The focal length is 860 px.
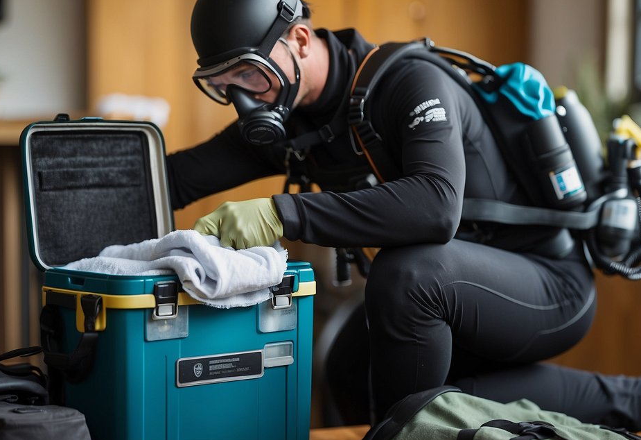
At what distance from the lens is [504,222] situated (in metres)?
1.65

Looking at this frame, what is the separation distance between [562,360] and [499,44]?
5.69ft

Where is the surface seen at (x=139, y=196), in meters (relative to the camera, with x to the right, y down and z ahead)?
(-0.35, -0.05, 1.67)

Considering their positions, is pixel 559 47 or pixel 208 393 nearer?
pixel 208 393

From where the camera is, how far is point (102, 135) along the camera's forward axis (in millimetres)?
1620

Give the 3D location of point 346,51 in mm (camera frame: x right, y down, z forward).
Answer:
(51, -334, 1708)

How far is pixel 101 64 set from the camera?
138 inches

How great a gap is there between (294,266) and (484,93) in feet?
1.96

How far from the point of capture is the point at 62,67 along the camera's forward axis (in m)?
3.66

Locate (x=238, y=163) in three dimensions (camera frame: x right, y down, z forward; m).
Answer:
(-0.18, -0.12, 1.83)

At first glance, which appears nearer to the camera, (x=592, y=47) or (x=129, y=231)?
(x=129, y=231)

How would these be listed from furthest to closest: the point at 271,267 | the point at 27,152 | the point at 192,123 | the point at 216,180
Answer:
the point at 192,123
the point at 216,180
the point at 27,152
the point at 271,267

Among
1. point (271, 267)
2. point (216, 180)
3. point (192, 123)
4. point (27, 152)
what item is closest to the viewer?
point (271, 267)

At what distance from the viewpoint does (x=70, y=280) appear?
4.35ft

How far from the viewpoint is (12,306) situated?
10.1 ft

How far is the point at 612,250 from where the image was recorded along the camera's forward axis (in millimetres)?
1739

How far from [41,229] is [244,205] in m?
0.42

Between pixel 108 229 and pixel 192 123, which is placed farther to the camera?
pixel 192 123

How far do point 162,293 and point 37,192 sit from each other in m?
0.45

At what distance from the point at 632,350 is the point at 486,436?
5.34ft

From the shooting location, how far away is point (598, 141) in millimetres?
1814

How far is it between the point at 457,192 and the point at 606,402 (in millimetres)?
592

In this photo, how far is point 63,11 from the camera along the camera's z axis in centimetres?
364
